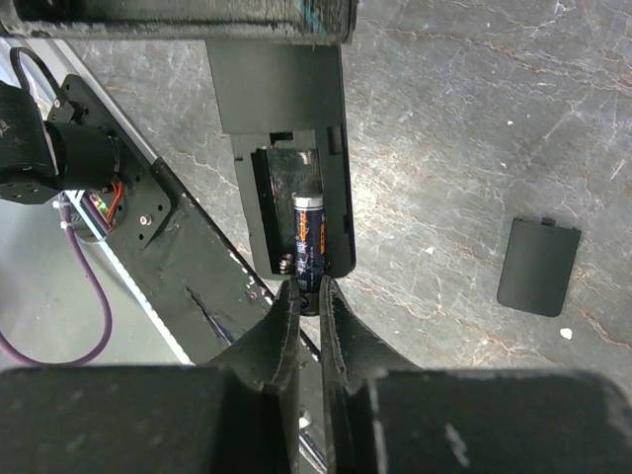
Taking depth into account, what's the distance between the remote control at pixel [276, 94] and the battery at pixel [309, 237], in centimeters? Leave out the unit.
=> 4.6
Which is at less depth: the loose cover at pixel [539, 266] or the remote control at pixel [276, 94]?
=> remote control
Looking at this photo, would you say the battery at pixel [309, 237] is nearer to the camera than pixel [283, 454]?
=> No.
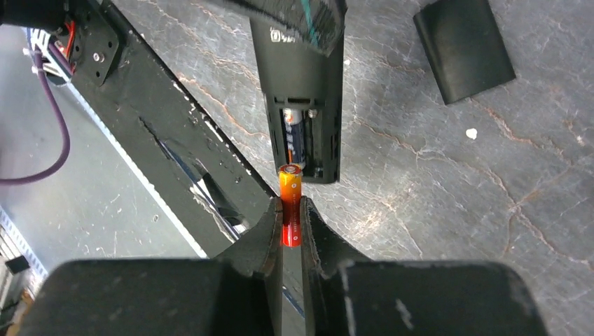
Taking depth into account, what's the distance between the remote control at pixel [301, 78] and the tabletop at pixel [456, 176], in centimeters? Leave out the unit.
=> 13.8
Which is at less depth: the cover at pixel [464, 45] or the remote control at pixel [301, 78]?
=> remote control
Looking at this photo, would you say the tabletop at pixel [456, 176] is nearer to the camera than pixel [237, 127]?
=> Yes.
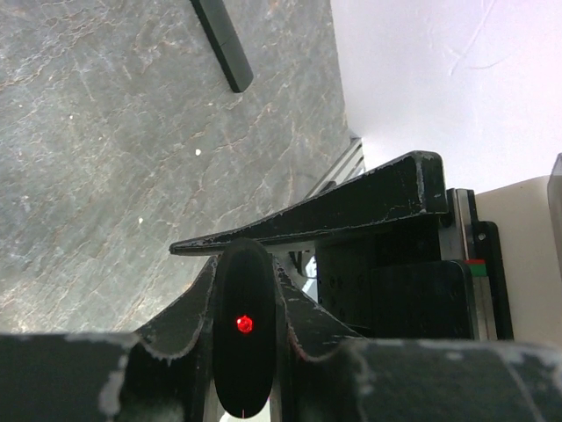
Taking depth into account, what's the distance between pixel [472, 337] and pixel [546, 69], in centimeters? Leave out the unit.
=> 71.6
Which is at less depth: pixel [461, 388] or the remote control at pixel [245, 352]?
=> pixel [461, 388]
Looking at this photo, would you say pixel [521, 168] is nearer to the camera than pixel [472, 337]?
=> No.
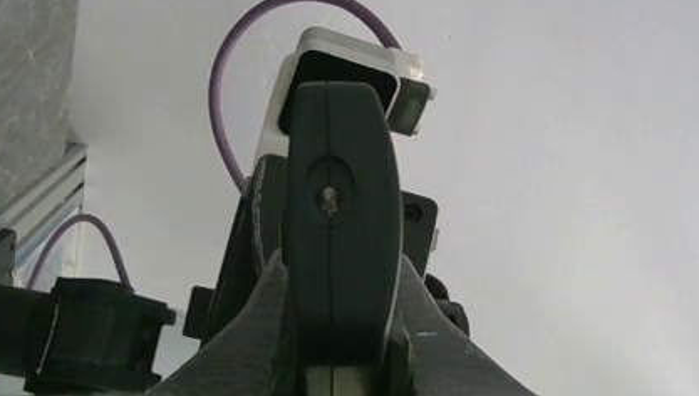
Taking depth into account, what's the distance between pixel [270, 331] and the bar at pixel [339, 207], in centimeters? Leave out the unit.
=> 2.0
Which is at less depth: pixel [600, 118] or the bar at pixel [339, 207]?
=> bar at pixel [339, 207]
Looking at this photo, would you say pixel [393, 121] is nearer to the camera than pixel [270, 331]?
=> No.
